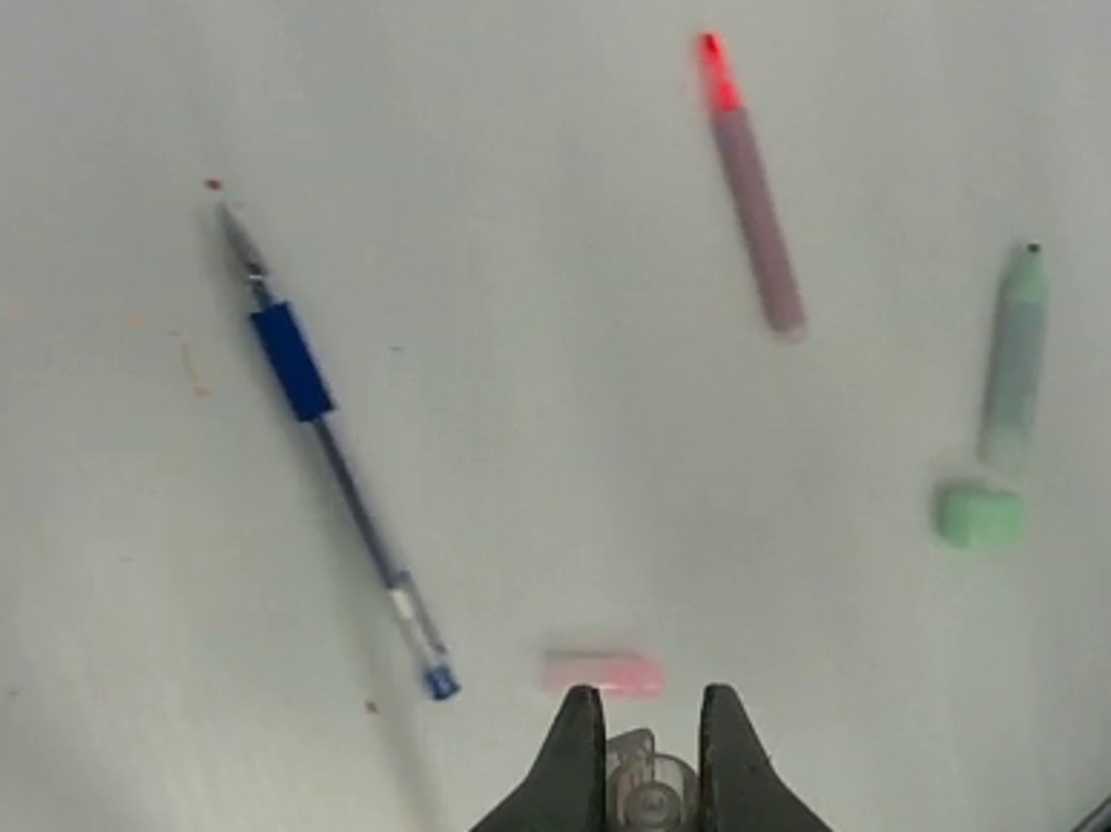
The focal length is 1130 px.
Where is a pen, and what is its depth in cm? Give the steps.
Position in the image: (279, 334)
Opposite edges: (219, 202), (444, 698)
Span in the image = √((444 - 219)² + (698 - 202)²) = 545 px
True span ≈ 13.9 cm
Depth = focal length × true span / span in the image = 1130 × 13.9 / 545 = 28.8 cm
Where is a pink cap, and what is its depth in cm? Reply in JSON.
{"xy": [641, 672], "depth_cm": 36.6}
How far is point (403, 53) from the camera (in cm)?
30.1
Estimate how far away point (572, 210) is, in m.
0.34
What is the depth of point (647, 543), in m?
0.36
